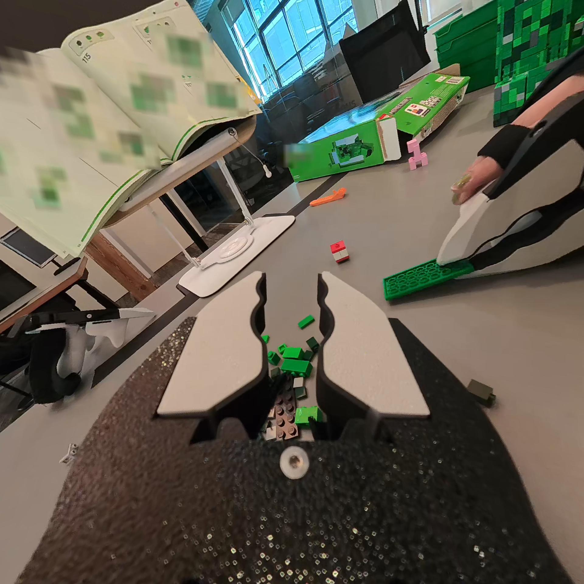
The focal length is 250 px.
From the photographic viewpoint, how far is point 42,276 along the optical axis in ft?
8.727

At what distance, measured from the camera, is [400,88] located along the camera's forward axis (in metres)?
0.534

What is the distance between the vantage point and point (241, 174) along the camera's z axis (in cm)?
312.3

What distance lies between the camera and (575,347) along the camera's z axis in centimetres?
13.1

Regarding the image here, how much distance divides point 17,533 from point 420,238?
0.454 m

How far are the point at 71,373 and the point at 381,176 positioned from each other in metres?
0.574

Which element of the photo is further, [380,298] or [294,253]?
[294,253]

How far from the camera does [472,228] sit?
16.5 centimetres

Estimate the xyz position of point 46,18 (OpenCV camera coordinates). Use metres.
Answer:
(-0.300, -0.334, 0.299)

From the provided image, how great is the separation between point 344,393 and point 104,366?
42.9cm

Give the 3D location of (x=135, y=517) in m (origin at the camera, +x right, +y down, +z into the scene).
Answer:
(-0.027, 0.039, 0.042)

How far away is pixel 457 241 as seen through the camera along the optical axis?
17.4cm

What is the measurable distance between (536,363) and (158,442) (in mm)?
182

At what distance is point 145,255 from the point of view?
11.184 feet

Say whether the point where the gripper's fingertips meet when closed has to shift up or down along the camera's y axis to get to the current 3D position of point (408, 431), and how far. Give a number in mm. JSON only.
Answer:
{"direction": "down", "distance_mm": 42}

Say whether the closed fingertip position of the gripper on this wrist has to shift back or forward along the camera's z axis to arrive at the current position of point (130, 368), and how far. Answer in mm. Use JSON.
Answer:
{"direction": "forward", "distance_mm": 184}

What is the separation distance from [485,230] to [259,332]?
0.538ft

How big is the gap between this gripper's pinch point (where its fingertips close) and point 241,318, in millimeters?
58

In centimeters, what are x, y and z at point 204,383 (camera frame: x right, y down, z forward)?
(-2.5, 2.6, 6.9)

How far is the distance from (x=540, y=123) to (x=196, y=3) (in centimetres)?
625.3

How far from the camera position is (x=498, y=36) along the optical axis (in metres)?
0.325

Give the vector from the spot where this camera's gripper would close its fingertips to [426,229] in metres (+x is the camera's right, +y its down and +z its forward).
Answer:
(0.143, -0.057, 0.117)

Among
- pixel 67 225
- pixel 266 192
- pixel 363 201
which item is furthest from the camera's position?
pixel 266 192

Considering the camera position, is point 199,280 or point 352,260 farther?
point 199,280

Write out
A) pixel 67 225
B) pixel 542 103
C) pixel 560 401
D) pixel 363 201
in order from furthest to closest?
pixel 363 201
pixel 67 225
pixel 542 103
pixel 560 401

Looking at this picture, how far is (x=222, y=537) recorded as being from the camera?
0.040 metres
